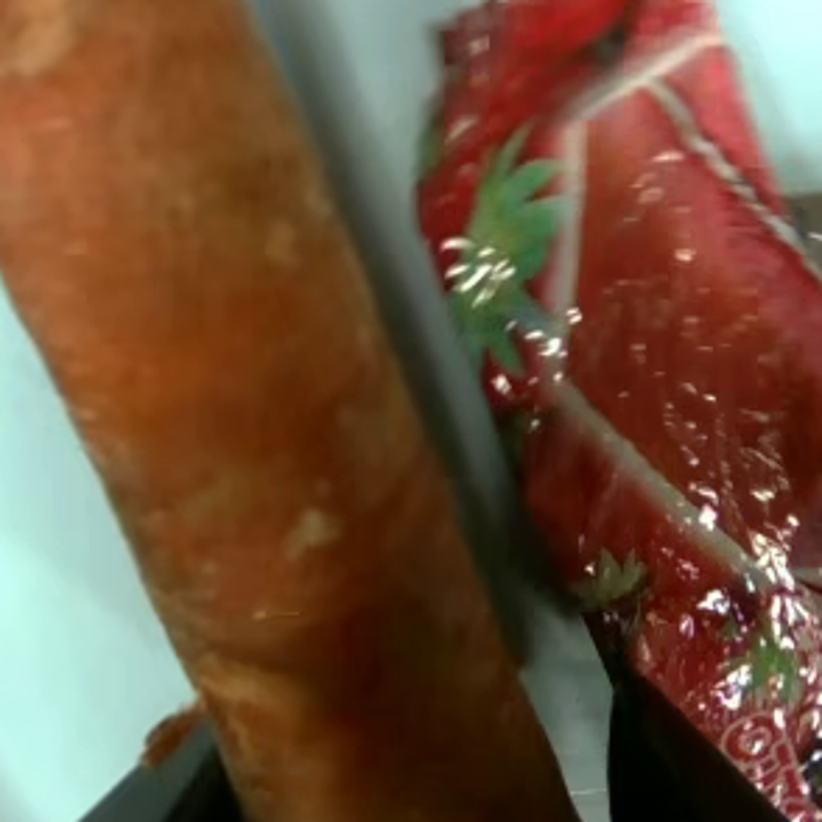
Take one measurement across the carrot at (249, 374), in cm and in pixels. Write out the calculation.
Actual span ≈ 2.4 cm
Edges: (91, 450), (374, 315)
Apparent span = √((374 − 91)² + (450 − 315)²) = 314 px
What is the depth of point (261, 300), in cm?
6.7
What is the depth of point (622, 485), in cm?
8.8
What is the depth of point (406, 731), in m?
0.075
